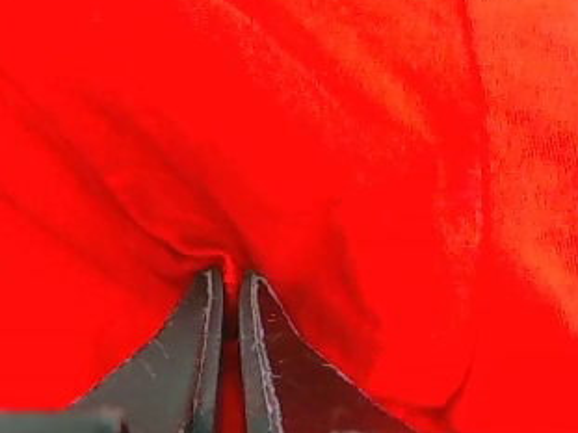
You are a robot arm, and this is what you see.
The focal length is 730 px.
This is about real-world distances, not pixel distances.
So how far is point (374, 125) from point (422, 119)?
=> 1.0 cm or so.
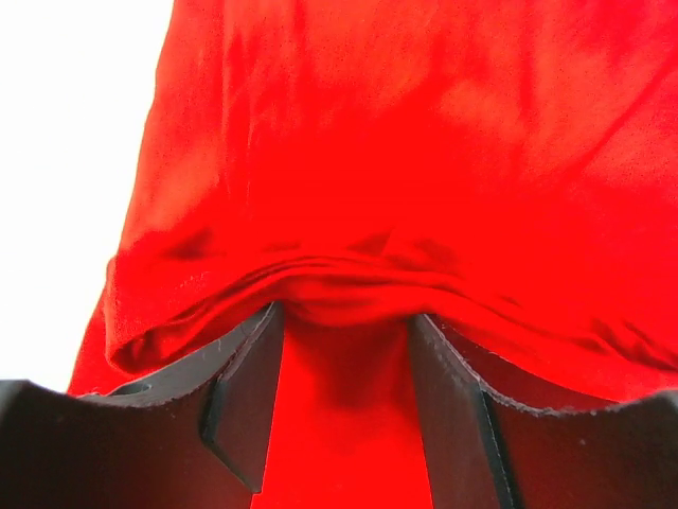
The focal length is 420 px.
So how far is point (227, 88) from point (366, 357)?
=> 10.8 cm or so.
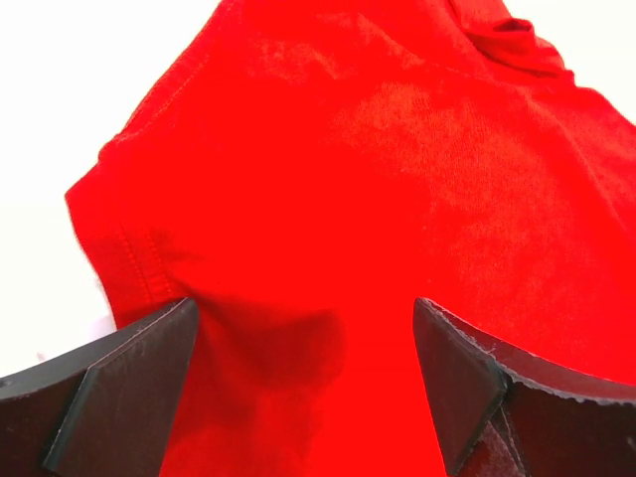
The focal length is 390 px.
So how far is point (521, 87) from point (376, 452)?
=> 22.5 cm or so.
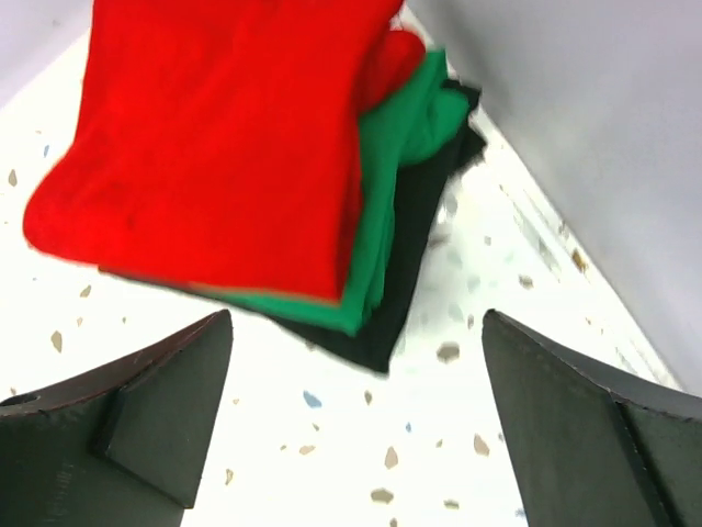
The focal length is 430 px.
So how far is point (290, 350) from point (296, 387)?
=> 3.2 cm or so.
